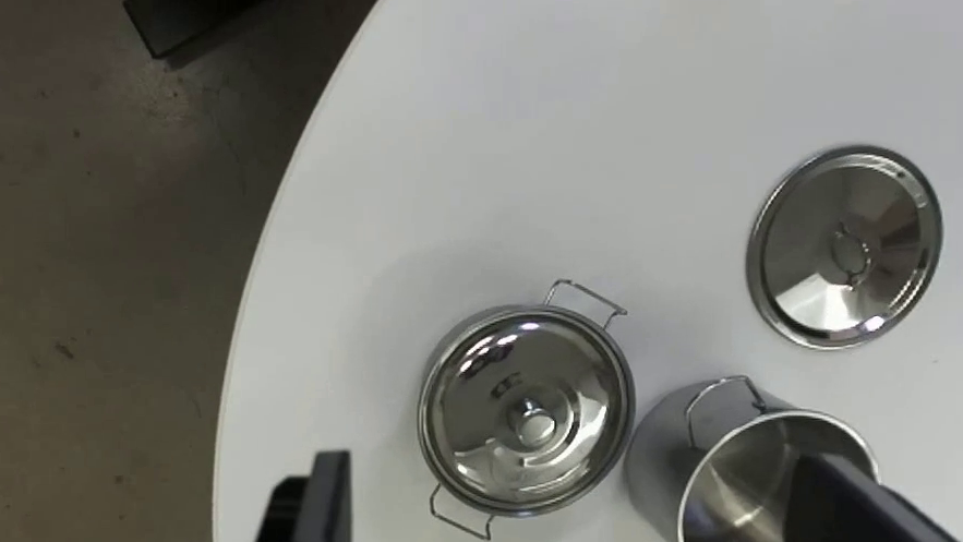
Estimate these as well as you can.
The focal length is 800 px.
Is the width of the lid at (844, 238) larger than 5 cm? Answer in JSON.
=> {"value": true}
In which horizontal direction must the small pot at (723, 436) be translated to be centred in the frame? Answer in JSON.
=> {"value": "left"}
answer left or right: which way must the lid move to be horizontally centred in the image? Answer in JSON.
=> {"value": "left"}
